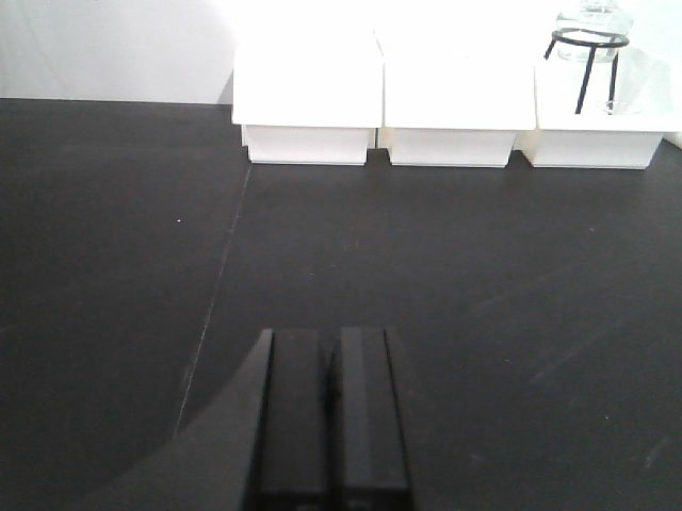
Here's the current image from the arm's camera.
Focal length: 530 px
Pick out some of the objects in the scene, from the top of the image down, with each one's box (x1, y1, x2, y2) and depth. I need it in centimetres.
- black metal stand: [545, 28, 630, 114], 55.5 cm
- white storage bin: [520, 47, 682, 169], 60.3 cm

